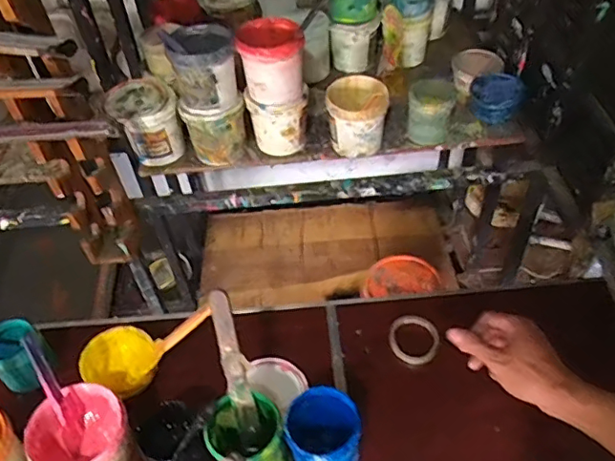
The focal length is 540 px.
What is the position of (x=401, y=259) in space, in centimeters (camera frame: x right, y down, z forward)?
(26.4, 8.1, 151.5)

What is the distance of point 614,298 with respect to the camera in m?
0.893

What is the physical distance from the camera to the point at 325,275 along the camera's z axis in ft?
5.750

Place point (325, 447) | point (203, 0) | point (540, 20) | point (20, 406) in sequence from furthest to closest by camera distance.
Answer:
point (203, 0) > point (540, 20) > point (20, 406) > point (325, 447)

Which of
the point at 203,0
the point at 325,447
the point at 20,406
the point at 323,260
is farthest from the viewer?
the point at 323,260

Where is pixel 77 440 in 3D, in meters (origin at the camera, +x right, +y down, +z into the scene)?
(-0.329, 0.302, 0.784)

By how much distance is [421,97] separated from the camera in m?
1.098

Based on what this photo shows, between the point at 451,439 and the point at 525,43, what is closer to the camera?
the point at 451,439

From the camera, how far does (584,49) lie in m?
0.891

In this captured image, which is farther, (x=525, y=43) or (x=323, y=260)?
(x=323, y=260)

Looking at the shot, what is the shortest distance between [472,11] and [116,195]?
1.066 m

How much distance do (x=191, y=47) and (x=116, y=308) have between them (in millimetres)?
1061

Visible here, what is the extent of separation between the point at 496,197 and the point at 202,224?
95.8 cm

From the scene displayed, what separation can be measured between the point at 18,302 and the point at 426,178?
1.070 m

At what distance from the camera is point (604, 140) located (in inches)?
36.11

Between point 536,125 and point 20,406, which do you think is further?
point 536,125

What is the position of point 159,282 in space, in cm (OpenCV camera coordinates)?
(-49.0, 17.2, 181.7)

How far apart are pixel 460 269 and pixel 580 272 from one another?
28.58 inches

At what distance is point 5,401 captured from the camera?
2.908 ft

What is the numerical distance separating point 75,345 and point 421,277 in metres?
0.890

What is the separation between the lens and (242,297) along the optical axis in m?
1.654

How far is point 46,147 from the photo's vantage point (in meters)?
0.901

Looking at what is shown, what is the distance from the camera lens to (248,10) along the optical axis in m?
1.390
